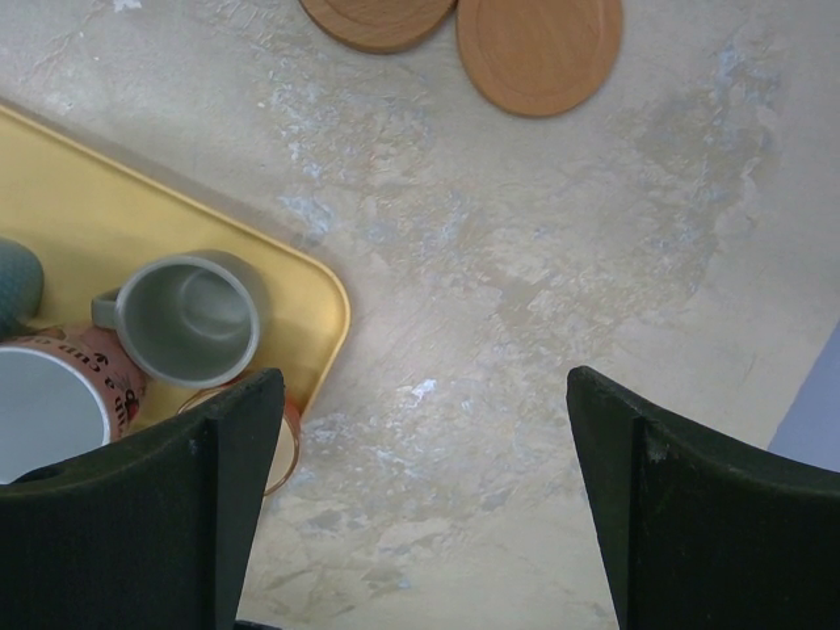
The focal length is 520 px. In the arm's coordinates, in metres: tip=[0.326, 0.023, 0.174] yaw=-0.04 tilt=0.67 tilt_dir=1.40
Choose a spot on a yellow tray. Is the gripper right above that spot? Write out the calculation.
Yellow tray: pixel (95, 219)
Where the gripper would land: (400, 285)
Error right in the image ≈ -0.167 m
Error up in the image ≈ 0.041 m
Image right, in the arm's axes = (cos(yaw), sin(yaw)) = (cos(-0.04), sin(-0.04)) = (0.999, -0.040)
Image up, in the arm's axes = (-sin(yaw), cos(yaw)) = (0.040, 0.999)
Move = error right × image right + error up × image up = -0.167 × (0.999, -0.040) + 0.041 × (0.040, 0.999) = (-0.165, 0.048) m
Target = tip + move = (0.326, 0.023) + (-0.165, 0.048) = (0.161, 0.071) m
Length of the move = √((-0.165)² + 0.048²) = 0.172 m
Lined up (within 0.02 m)? 0.172 ≥ 0.02, so no
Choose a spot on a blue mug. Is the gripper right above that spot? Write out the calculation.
Blue mug: pixel (21, 272)
Where the gripper would land: (400, 285)
Error right in the image ≈ -0.197 m
Error up in the image ≈ 0.016 m
Image right, in the arm's axes = (cos(yaw), sin(yaw)) = (cos(-0.04), sin(-0.04)) = (0.999, -0.040)
Image up, in the arm's axes = (-sin(yaw), cos(yaw)) = (0.040, 0.999)
Move = error right × image right + error up × image up = -0.197 × (0.999, -0.040) + 0.016 × (0.040, 0.999) = (-0.196, 0.024) m
Target = tip + move = (0.326, 0.023) + (-0.196, 0.024) = (0.130, 0.047) m
Length of the move = √((-0.196)² + 0.024²) = 0.197 m
Lined up (within 0.02 m)? 0.197 ≥ 0.02, so no
